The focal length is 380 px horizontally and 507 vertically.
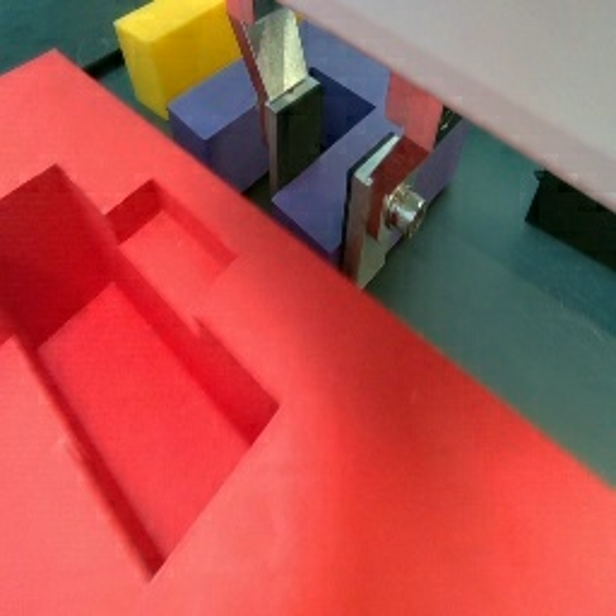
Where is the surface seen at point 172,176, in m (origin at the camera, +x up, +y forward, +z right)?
(0.032, 0.119, -0.041)

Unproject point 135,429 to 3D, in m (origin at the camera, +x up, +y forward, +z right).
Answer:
(-0.031, 0.129, -0.057)

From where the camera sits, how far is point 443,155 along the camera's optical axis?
0.172m

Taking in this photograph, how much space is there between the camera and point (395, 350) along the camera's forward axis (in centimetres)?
8.5

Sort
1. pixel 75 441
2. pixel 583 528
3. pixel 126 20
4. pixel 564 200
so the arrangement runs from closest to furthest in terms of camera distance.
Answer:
pixel 583 528
pixel 75 441
pixel 564 200
pixel 126 20

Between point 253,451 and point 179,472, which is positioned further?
point 179,472

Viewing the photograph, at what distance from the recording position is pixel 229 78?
0.181m

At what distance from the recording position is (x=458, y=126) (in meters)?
0.170

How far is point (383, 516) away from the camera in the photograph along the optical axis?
0.224 ft

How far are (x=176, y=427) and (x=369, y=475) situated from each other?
0.080m

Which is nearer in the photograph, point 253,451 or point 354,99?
point 253,451

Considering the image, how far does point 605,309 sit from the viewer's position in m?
0.154

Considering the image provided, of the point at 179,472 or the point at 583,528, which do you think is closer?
the point at 583,528

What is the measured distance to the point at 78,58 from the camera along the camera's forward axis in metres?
0.255

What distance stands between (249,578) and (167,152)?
0.334ft

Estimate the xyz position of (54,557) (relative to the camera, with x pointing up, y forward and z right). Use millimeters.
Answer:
(-33, 67, -44)

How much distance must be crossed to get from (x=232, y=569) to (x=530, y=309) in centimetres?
14.5

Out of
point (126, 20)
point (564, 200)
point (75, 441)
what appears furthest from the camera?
point (126, 20)

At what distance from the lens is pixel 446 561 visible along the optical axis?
0.211 feet

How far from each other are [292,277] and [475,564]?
60 millimetres

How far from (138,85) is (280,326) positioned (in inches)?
8.27

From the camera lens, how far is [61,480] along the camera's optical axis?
0.074 m

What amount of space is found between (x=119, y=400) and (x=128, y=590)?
0.080m
